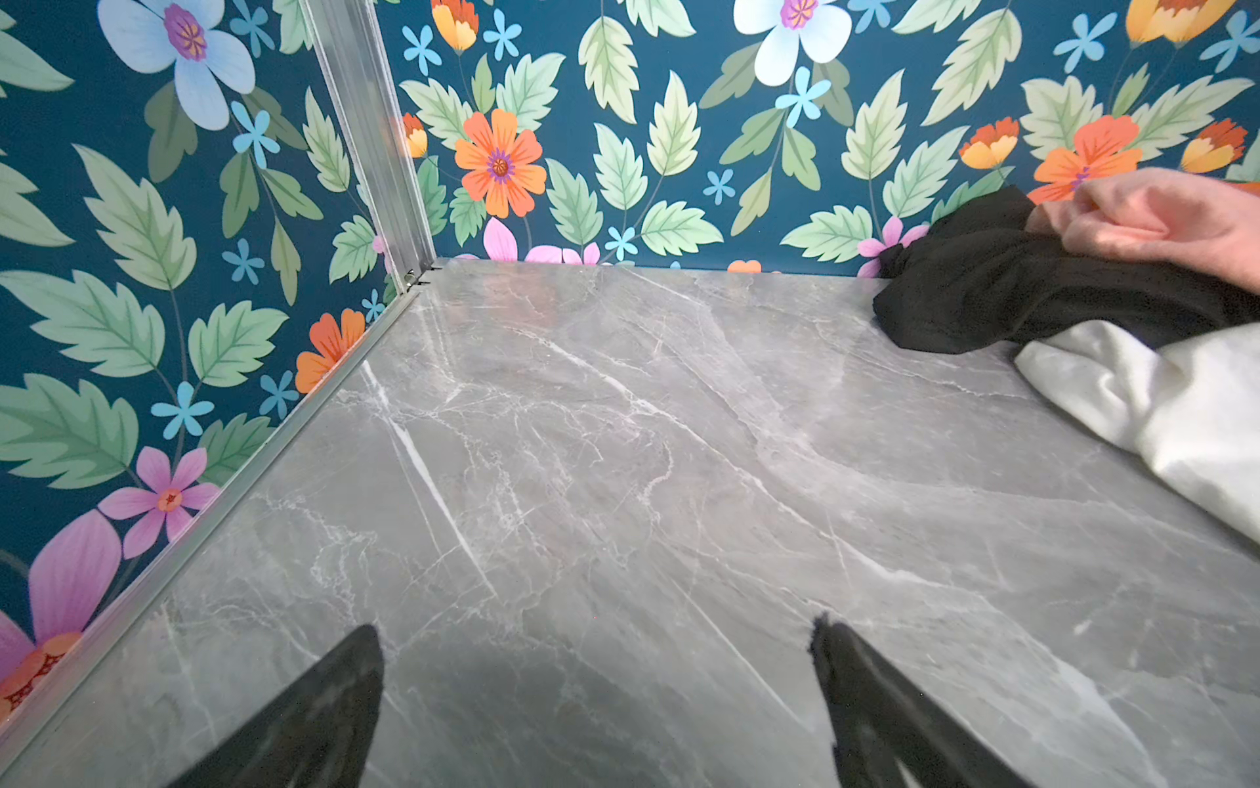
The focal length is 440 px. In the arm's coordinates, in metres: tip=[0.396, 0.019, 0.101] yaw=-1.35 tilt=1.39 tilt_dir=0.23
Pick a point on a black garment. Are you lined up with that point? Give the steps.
Black garment: at (986, 283)
Going straight down, the gripper lands at: (608, 781)
Gap right in the image ≈ 0.274 m
Gap up in the image ≈ 0.250 m
Image right, in the arm's axes = (cos(yaw), sin(yaw)) = (cos(-1.35), sin(-1.35)) = (0.219, -0.976)
Image up, in the arm's axes = (-sin(yaw), cos(yaw)) = (0.976, 0.219)
Move = gap right * image right + gap up * image up = 0.274 * (0.219, -0.976) + 0.250 * (0.976, 0.219) = (0.304, -0.213) m
New position = tip + move = (0.396, 0.019) + (0.304, -0.213) = (0.700, -0.194) m
Distance to move = sqrt(0.304^2 + (-0.213)^2) = 0.371 m
Lined up (within 0.02 m)? 0.371 >= 0.02, so no
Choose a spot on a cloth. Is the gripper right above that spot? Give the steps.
Cloth: at (1109, 375)
Going straight down, the gripper lands at: (608, 781)
Gap right in the image ≈ 0.280 m
Gap up in the image ≈ 0.153 m
Image right, in the arm's axes = (cos(yaw), sin(yaw)) = (cos(-1.35), sin(-1.35)) = (0.219, -0.976)
Image up, in the arm's axes = (-sin(yaw), cos(yaw)) = (0.976, 0.219)
Move = gap right * image right + gap up * image up = 0.280 * (0.219, -0.976) + 0.153 * (0.976, 0.219) = (0.211, -0.240) m
New position = tip + move = (0.396, 0.019) + (0.211, -0.240) = (0.607, -0.221) m
Distance to move = sqrt(0.211^2 + (-0.240)^2) = 0.320 m
Lined up (within 0.02 m)? 0.320 >= 0.02, so no
